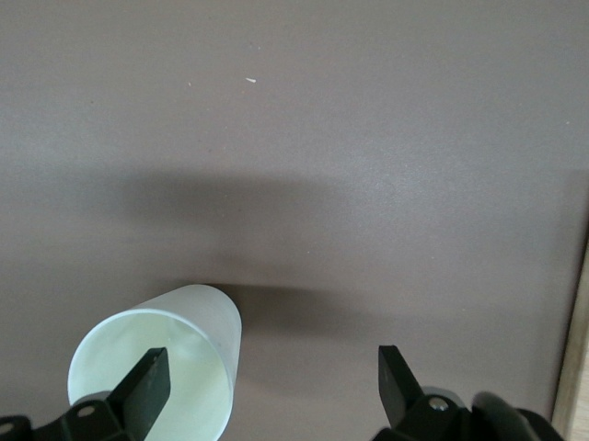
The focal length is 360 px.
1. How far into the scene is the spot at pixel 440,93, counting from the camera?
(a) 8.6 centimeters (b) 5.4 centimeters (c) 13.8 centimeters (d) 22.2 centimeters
d
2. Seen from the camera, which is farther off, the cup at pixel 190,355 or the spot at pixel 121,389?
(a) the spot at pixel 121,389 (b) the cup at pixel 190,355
b
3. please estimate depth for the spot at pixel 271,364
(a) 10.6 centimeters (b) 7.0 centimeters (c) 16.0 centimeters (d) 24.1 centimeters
d
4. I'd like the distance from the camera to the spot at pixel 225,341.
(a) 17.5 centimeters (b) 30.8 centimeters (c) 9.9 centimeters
a
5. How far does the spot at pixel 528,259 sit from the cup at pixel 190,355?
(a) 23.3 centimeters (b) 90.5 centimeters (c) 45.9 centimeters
a
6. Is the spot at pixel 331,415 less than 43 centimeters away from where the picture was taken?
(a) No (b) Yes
b
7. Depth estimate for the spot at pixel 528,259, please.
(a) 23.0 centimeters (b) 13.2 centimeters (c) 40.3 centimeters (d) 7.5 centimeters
a
